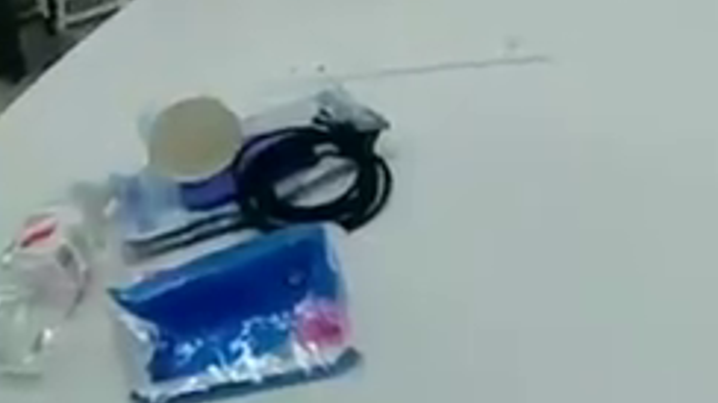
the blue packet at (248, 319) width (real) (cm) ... 7.8
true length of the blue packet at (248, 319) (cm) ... 12.3
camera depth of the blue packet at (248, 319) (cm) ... 34.5
